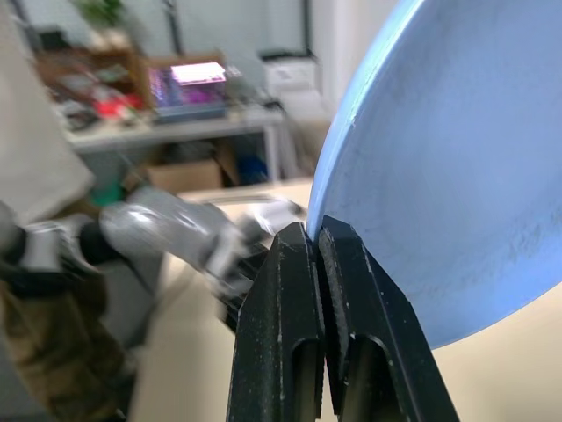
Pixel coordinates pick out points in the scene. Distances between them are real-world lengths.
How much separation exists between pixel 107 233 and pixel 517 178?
1.123 feet

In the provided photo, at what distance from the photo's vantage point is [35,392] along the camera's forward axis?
0.86 metres

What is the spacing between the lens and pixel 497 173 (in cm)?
12.8

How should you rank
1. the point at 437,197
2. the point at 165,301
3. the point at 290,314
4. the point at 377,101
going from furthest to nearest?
1. the point at 165,301
2. the point at 437,197
3. the point at 377,101
4. the point at 290,314

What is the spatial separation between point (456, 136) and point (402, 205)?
28 mm

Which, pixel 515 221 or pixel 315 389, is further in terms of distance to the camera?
pixel 515 221

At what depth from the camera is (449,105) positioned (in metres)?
0.10

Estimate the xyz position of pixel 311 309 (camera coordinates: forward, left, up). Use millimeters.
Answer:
(63, -6, -18)

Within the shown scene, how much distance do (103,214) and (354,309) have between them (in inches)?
14.17

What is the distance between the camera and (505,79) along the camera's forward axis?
0.11 meters

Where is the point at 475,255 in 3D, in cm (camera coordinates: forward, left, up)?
(15.2, -8.7, -2.0)

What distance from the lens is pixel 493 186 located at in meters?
0.13

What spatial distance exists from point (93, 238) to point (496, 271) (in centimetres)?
35.2

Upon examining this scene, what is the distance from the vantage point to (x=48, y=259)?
35.6 centimetres

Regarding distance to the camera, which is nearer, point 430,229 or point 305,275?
point 305,275

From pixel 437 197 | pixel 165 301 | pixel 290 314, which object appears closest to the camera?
pixel 290 314

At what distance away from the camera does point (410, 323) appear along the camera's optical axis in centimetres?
6.3

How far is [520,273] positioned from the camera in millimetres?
159

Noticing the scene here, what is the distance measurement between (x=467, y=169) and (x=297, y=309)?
92mm

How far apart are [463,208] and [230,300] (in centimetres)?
20.5

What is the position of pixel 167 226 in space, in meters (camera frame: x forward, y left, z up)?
(0.325, 0.103, -0.015)

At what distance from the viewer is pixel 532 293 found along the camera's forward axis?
159 mm

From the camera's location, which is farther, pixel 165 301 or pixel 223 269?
pixel 165 301
